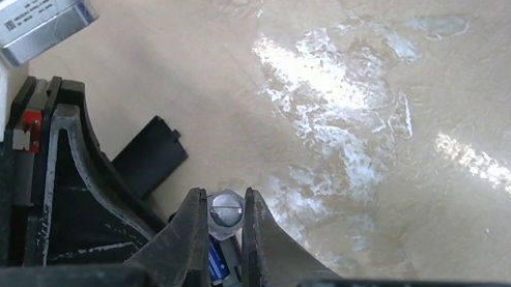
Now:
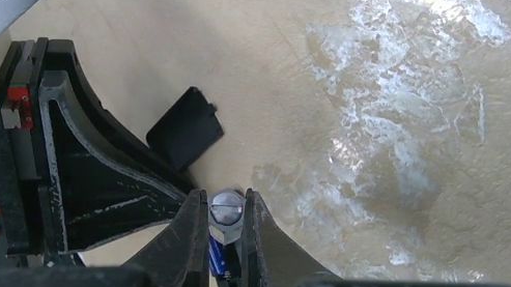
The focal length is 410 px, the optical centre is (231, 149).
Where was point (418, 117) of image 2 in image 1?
[360, 122]
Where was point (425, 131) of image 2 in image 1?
[367, 132]
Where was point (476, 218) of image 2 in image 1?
[415, 197]
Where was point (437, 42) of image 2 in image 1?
[368, 63]
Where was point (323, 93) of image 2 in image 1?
[279, 111]
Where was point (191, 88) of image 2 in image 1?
[155, 117]
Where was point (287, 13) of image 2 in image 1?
[243, 49]
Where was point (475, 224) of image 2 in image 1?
[415, 202]
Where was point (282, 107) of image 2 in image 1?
[243, 126]
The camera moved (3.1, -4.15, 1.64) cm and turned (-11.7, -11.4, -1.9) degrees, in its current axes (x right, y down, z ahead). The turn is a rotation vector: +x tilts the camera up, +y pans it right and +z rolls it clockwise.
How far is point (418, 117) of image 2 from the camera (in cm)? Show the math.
Same point in image 1: (360, 122)
Lens distortion: small
Corrected for the turn = (360, 122) rotated by (11.7, 11.4, 1.9) degrees = (467, 35)
Shift in y = 35 − 117 = -82 px
Pixels from centre = 35 − 149 = -114 px
Depth = (focal length × move down − pixels from centre × move ahead) ÷ shift = (410 × (-4.15) − (-114) × 1.64) ÷ (-82) = (-1701.5 − (-186.96)) ÷ (-82) = -1514.54 ÷ (-82) = 18.5 cm
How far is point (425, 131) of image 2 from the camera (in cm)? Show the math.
Same point in image 1: (367, 132)
Lens distortion: small
Corrected for the turn = (367, 132) rotated by (11.7, 11.4, 1.9) degrees = (474, 47)
Shift in y = 47 − 131 = -84 px
Pixels from centre = 47 − 149 = -102 px
Depth = (focal length × move down − pixels from centre × move ahead) ÷ shift = (410 × (-4.15) − (-102) × 1.64) ÷ (-84) = (-1701.5 − (-167.28)) ÷ (-84) = -1534.22 ÷ (-84) = 18.3 cm
